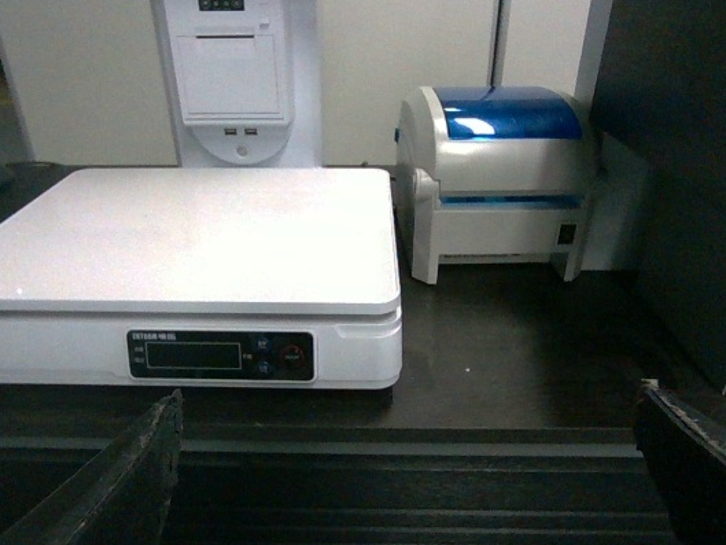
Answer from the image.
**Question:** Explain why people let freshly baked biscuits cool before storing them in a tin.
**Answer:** Warm biscuits give off steam that would get trapped in the tin and make them soft.

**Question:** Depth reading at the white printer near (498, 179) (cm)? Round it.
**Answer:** Approx. 52 centimeters

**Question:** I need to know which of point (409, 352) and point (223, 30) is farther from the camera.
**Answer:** Point (223, 30)

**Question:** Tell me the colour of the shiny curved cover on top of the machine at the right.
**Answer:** The shiny curved cover is blue.

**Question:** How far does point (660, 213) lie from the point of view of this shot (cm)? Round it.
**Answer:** Approx. 51 centimeters

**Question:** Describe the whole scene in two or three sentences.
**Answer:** A white electronic weighing scale with a flat top and a dark display panel sits on a dark surface. To its right is a white machine with a blue cover that looks like a label printer, and behind the scale stands another white device in front of pale panels. Dark gripper fingers show at the lower left and right edges.

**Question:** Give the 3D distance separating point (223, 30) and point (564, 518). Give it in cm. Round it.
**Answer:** Approx. 56 centimeters

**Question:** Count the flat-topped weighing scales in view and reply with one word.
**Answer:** One

